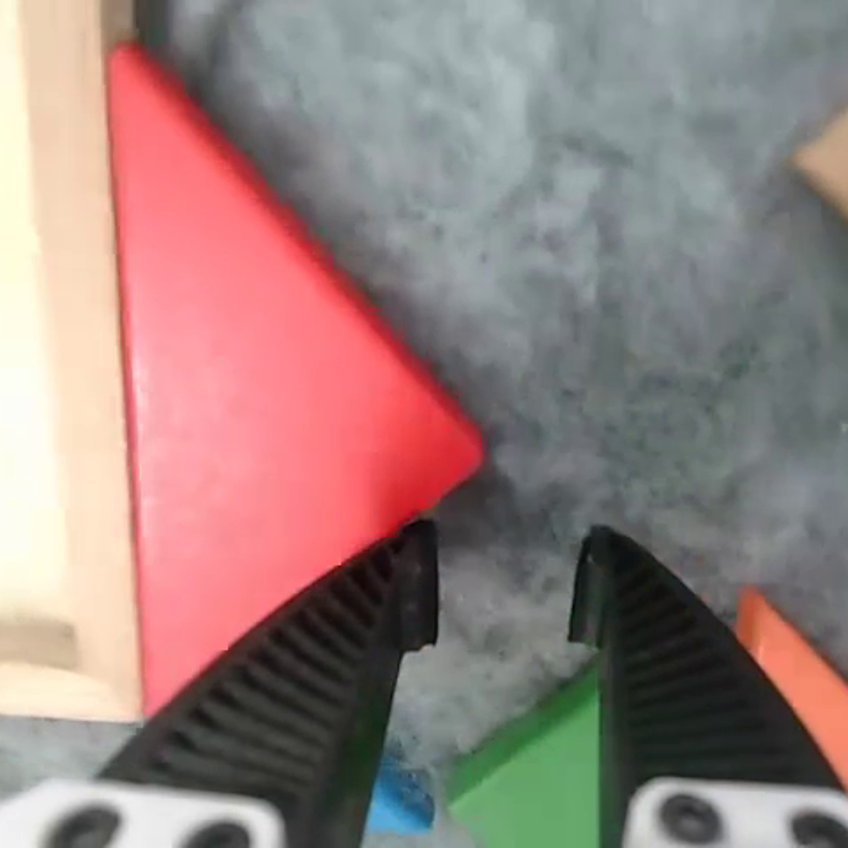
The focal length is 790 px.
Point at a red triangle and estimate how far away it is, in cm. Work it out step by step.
Pixel: (292, 433)
Endpoints: (127, 379), (416, 362)
Apparent size = sqrt((416 - 127)**2 + (379 - 362)**2) = 289 px
Real size ~ 3.9 cm
Depth = focal length * real size / apparent size = 790 * 3.9 / 289 = 10.7 cm
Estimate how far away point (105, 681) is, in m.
0.123
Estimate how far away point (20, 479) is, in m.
0.123
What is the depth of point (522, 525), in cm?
12.4
